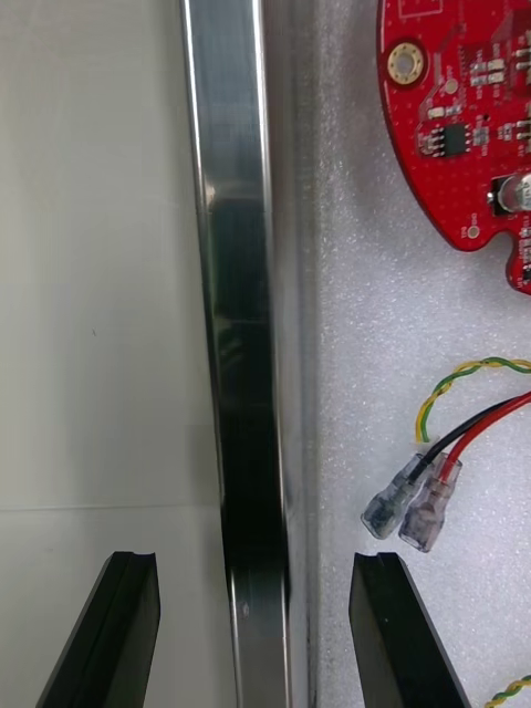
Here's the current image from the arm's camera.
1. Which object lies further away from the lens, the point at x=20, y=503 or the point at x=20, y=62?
point at x=20, y=503
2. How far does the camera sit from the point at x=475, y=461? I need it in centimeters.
10.5
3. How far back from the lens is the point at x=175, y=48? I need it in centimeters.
8.7
